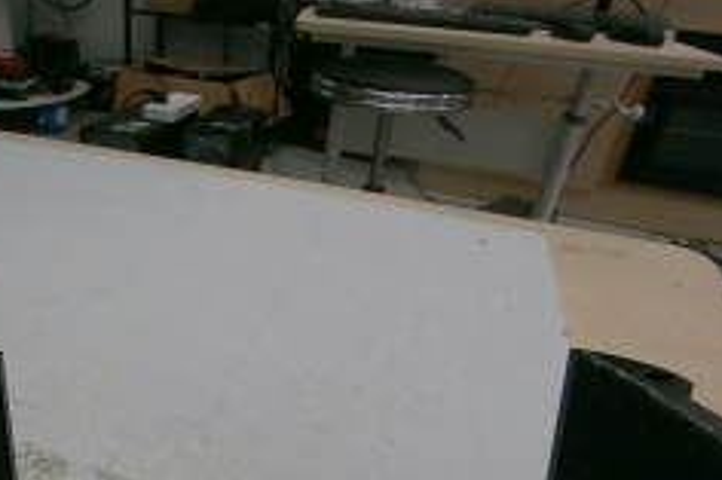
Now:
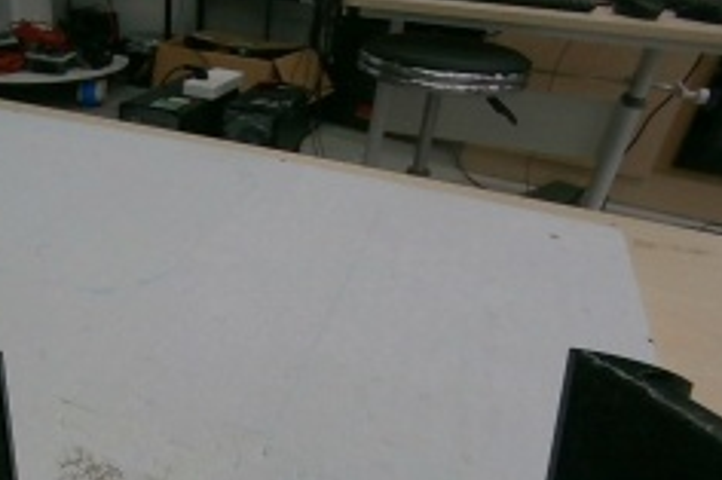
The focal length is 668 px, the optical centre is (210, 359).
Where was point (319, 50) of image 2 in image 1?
[275, 74]
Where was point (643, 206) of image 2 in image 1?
[591, 218]
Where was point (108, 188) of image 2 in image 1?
[61, 205]
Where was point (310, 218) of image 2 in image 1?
[254, 230]
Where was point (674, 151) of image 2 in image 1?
[617, 165]
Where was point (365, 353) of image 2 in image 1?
[300, 350]
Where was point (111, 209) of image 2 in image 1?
[63, 225]
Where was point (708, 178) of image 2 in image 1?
[649, 191]
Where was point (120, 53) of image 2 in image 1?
[81, 78]
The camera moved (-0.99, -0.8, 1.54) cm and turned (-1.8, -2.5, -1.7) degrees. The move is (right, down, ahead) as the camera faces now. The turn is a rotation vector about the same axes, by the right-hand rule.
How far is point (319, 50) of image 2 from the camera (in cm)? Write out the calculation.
Match in image 1: (275, 74)
Lens distortion: small
With the camera's turn undone = (275, 74) rotated by (1.8, 2.5, 1.7) degrees = (315, 50)
Disparity in x = 315 - 319 = -4 px, too small to triangulate
Estimated depth ≈ 259.5 cm
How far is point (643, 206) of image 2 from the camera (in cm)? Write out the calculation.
Match in image 1: (591, 218)
Lens distortion: small
With the camera's turn undone = (591, 218) rotated by (1.8, 2.5, 1.7) degrees = (638, 204)
Disparity in x = 638 - 643 = -5 px, too small to triangulate
Estimated depth ≈ 217.9 cm
